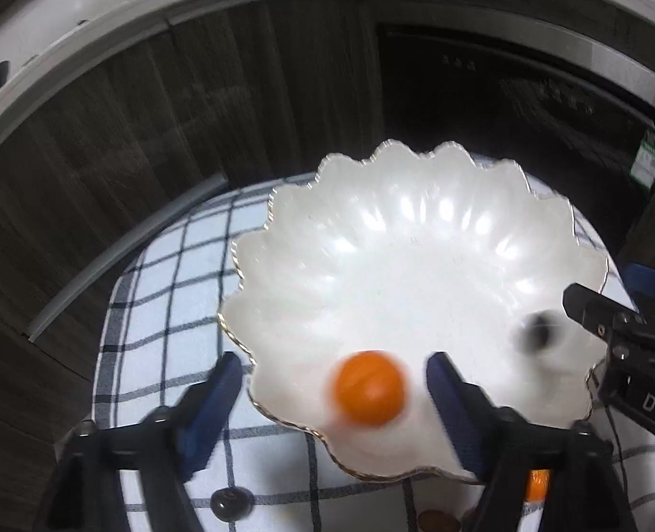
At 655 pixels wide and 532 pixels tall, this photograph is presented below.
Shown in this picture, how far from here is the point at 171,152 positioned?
445 mm

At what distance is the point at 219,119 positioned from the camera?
1.529 ft

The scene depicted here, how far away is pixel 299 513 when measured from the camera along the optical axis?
14.4cm

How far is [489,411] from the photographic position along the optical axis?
0.208 ft

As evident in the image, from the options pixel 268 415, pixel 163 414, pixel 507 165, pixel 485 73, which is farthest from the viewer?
pixel 485 73

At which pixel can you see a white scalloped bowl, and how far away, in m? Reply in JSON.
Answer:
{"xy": [414, 250], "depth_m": 0.263}

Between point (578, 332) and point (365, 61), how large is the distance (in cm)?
66.6

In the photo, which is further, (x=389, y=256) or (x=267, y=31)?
(x=267, y=31)

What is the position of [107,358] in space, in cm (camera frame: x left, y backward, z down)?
(23.2, -23.2, 9.3)

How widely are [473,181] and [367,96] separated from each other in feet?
1.654

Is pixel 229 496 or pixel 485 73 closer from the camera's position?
pixel 229 496

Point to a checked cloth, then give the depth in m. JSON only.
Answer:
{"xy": [180, 279], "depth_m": 0.292}

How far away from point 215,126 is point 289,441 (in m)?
0.513

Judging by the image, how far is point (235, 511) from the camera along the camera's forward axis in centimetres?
13.2

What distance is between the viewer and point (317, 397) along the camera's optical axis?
173mm

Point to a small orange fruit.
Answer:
(369, 387)

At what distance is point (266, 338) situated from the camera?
189 mm

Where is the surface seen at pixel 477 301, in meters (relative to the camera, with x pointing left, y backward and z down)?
(-0.124, -0.219, 0.029)

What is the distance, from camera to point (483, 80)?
1.265ft

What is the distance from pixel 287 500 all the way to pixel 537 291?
0.837ft
